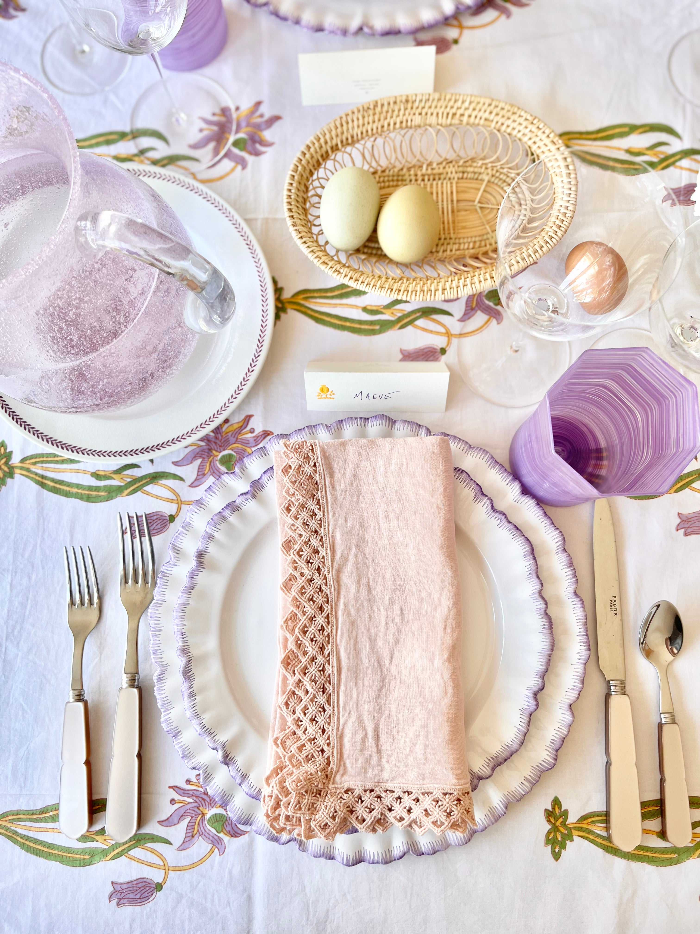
- the rattan oval basket depth: 0.590m.
- the charger plate with purple scalloped edge at pixel (541, 707) depth: 0.499m.
- the folded napkin at pixel (369, 642) depth: 0.466m.
- the table knife depth: 0.508m.
- the surface at (441, 733) depth: 0.449m.
- the dinner fork at pixel (130, 684) depth: 0.520m.
- the surface at (249, 30) camera depth: 0.631m.
- depth of the surface at (601, 696): 0.520m.
